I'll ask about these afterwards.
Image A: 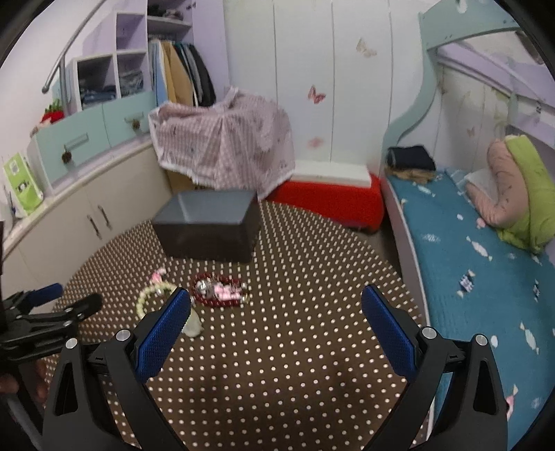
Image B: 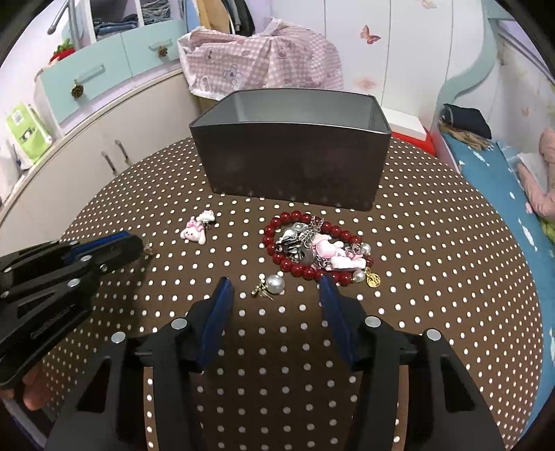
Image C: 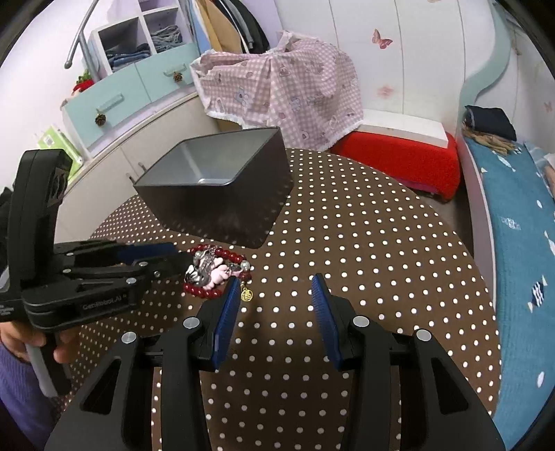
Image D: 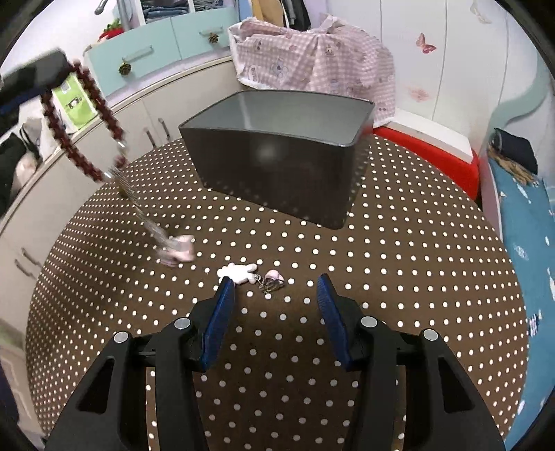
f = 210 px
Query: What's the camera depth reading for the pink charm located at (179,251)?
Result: The pink charm located at (179,251) appears at a camera distance of 6.3 in.
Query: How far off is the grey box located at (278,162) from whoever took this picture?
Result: The grey box located at (278,162) is at a depth of 5.2 in.
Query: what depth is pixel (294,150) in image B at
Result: Pixel (294,150) in image B lies at roughly 5.4 in from the camera.
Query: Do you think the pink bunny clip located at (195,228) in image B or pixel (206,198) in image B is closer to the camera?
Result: In the depth comparison of the pink bunny clip located at (195,228) in image B and pixel (206,198) in image B, the closer one is the pink bunny clip located at (195,228) in image B.
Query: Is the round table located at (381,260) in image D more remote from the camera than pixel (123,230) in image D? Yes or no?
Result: no
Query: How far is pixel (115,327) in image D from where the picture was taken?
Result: Pixel (115,327) in image D lies at roughly 4.8 in from the camera.
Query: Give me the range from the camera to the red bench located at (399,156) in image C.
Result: The z-distance from the camera to the red bench located at (399,156) in image C is 38.3 in.
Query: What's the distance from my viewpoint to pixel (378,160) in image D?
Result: From the look of it, pixel (378,160) in image D is 7.9 in from the camera.
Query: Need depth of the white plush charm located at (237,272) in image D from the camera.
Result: The white plush charm located at (237,272) in image D sits 5.5 in from the camera.
